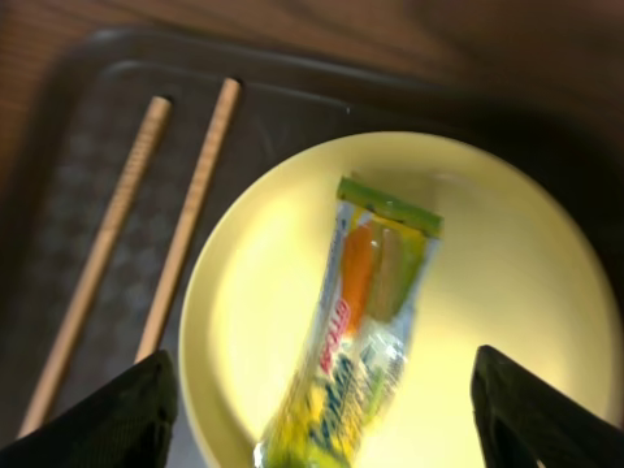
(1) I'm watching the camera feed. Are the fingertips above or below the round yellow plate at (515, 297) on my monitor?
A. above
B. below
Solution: B
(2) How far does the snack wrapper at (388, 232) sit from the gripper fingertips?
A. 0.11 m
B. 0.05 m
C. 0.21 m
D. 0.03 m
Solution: A
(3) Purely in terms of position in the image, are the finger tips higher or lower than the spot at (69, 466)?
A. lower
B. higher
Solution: B
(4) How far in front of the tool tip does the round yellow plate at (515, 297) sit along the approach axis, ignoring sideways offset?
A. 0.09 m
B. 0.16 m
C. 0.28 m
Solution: A
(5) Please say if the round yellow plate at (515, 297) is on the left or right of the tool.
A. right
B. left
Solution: A
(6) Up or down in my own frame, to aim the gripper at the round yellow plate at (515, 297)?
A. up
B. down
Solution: B
